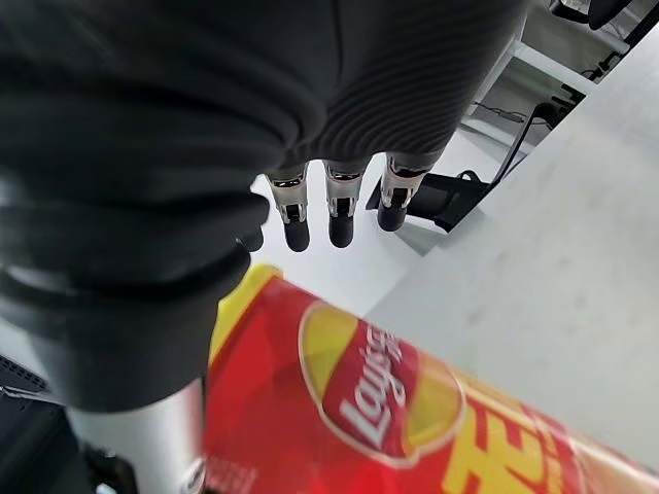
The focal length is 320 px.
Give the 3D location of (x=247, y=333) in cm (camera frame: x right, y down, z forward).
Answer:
(-2.4, 2.6, 12.0)

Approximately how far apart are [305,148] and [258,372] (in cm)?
7.5

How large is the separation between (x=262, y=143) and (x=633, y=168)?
0.409 metres

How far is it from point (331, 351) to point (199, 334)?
0.064m

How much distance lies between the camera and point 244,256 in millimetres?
73

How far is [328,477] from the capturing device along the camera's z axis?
0.098m

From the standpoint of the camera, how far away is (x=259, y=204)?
71 mm

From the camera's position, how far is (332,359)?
11.9 centimetres

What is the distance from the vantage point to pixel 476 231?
0.557 m

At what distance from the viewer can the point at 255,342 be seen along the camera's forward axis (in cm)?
11.9

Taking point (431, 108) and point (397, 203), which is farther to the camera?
point (397, 203)

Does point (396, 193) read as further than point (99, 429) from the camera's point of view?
Yes

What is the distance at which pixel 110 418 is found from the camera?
65 mm

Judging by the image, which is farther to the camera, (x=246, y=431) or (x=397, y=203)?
(x=397, y=203)

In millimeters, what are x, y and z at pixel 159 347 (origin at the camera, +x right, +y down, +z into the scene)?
(-29, 16, 61)

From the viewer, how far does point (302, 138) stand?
0.074m

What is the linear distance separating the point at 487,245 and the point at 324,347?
0.454 meters

